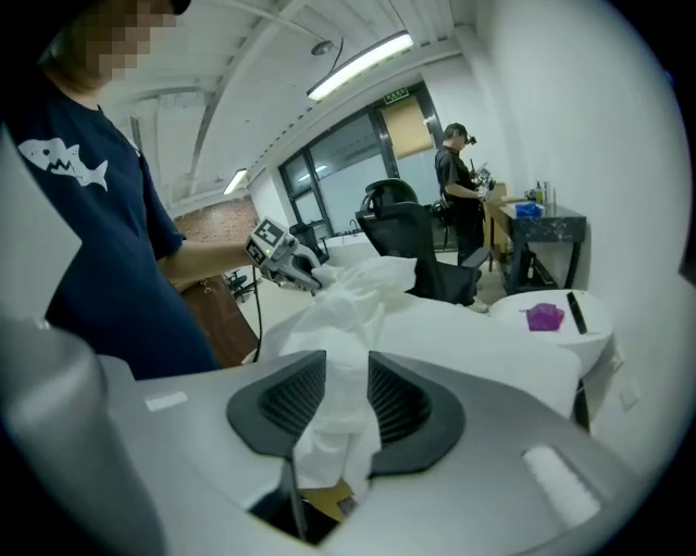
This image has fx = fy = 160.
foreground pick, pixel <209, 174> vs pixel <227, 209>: pixel <209, 174>
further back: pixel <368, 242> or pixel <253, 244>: pixel <368, 242>
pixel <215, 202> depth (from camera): 343 cm
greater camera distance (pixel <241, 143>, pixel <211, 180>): pixel <211, 180>
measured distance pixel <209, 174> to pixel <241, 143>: 108 cm
